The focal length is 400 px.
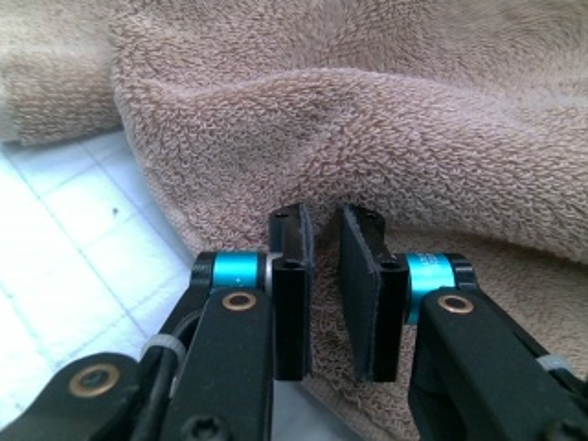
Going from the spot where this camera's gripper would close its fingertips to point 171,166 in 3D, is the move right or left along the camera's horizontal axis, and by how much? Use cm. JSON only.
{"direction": "left", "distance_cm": 3.7}

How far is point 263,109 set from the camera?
0.310ft

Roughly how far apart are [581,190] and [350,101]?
0.182 feet

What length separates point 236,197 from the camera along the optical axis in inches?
3.85

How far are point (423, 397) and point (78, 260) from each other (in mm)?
93

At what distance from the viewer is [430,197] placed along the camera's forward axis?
0.091 meters

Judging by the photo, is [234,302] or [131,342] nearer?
[234,302]

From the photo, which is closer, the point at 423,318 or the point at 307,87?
the point at 423,318

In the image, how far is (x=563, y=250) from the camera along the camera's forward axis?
0.094m

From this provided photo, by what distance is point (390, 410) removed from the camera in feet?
0.271

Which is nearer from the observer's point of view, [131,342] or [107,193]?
[131,342]

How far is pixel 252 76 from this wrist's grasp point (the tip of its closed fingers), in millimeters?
55

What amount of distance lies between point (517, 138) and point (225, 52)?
83mm

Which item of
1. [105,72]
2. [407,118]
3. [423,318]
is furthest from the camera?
[105,72]

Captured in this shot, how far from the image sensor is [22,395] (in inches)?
3.57

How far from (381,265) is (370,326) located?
0.012 metres

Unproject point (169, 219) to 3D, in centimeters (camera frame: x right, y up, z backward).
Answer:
(-3.1, 0.0, -9.9)

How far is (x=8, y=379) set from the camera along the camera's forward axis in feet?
0.302

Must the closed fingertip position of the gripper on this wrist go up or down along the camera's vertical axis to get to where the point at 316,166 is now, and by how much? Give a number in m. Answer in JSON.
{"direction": "up", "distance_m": 0.020}

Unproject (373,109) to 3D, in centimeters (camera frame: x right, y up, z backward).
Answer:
(1.9, 2.6, -9.4)

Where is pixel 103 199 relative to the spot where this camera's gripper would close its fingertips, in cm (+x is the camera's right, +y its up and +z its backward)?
(-6.4, 1.4, -0.5)

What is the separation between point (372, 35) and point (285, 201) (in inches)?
3.11

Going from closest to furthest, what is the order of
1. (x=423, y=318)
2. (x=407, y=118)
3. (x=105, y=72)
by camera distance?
1. (x=423, y=318)
2. (x=407, y=118)
3. (x=105, y=72)

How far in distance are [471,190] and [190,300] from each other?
0.214 feet

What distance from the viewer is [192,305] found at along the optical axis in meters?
0.074

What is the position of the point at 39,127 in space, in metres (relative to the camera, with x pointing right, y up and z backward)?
(-0.079, 0.029, -0.121)

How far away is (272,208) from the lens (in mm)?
96
